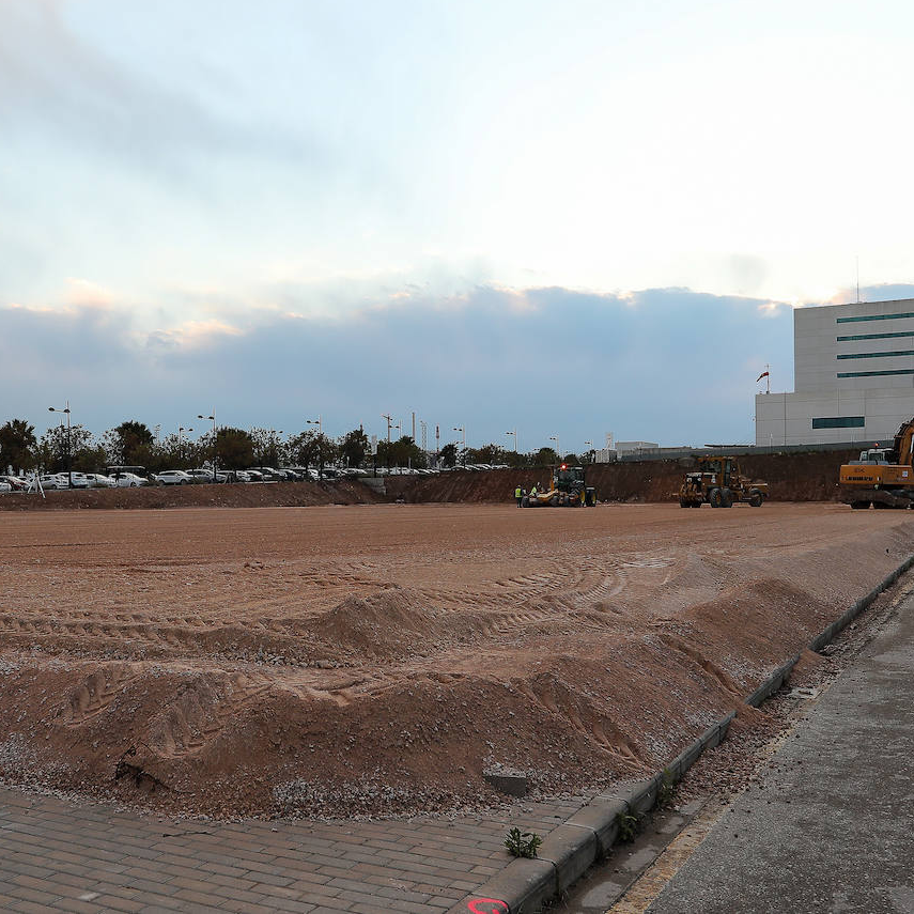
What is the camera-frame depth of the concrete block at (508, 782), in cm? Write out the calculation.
Opposite edges: (482, 776), (529, 787)
Physical size parallel to the image plane ≈ 29.5 cm
Size in the image = √((529 - 482)² + (787 - 776)²) = 48 px
Focal length ≈ 990 px
Distance = focal length · physical size / size in the image = 990 · 29.5 / 48 = 608.4 cm
